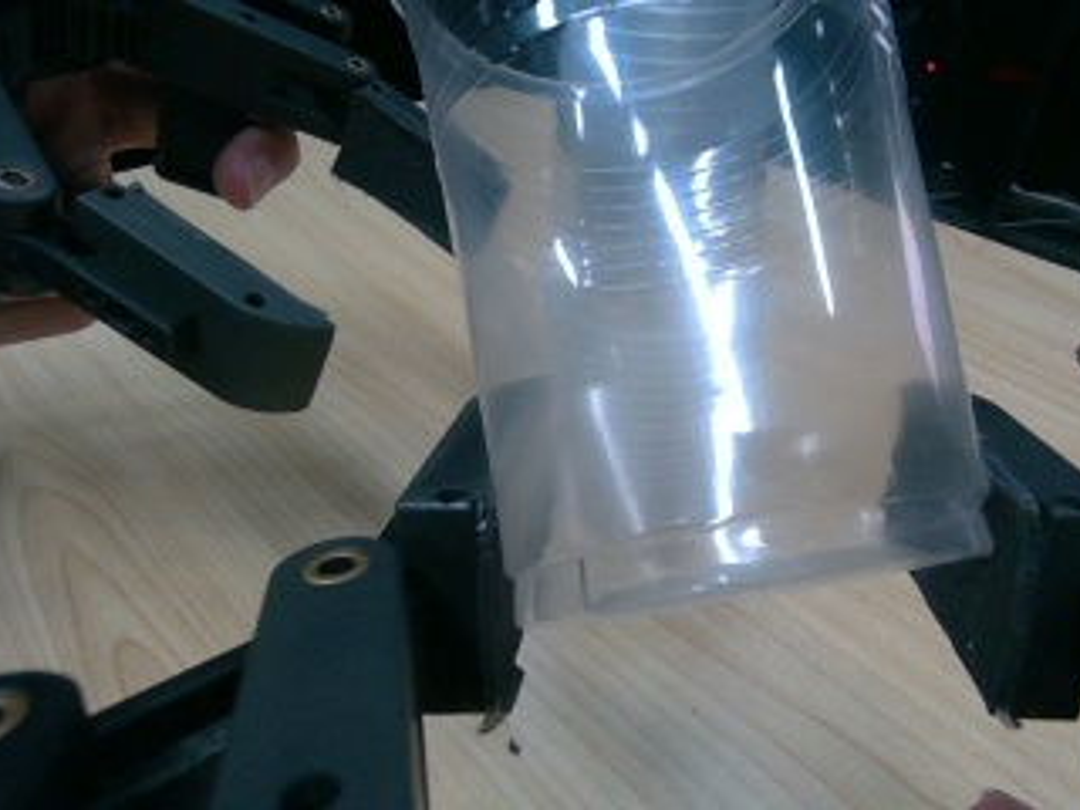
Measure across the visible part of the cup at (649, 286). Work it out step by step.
Physical size ≈ 4.9 cm
Edge pixels: (468, 322), (931, 231)
Apparent size = √((931 − 468)² + (322 − 231)²) = 472 px
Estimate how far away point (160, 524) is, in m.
0.253
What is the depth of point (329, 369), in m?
0.325
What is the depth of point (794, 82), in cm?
7.1
